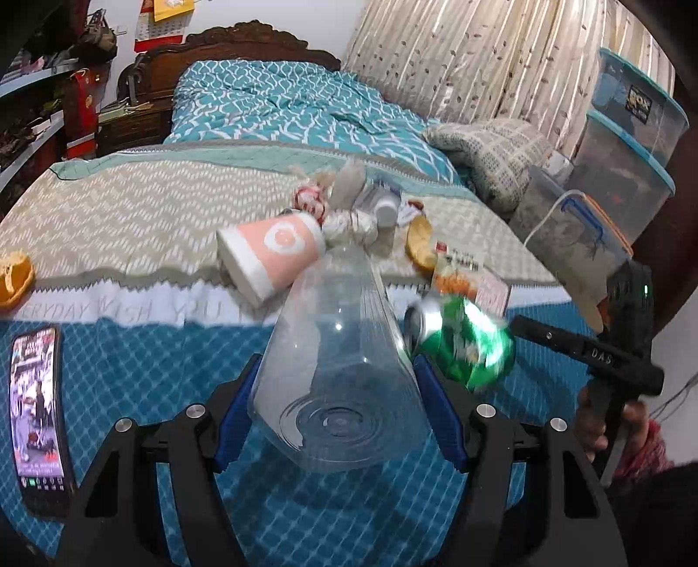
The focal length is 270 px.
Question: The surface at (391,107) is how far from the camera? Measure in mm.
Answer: Around 1440mm.

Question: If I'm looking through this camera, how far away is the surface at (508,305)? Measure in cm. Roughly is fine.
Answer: Around 34cm.

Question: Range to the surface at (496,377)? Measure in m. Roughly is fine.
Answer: Around 0.17m.

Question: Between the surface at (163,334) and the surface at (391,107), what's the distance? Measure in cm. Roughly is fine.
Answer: Around 184cm.

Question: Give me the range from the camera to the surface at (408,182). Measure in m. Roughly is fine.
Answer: Around 0.58m.

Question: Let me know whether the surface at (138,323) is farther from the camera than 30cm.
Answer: No.

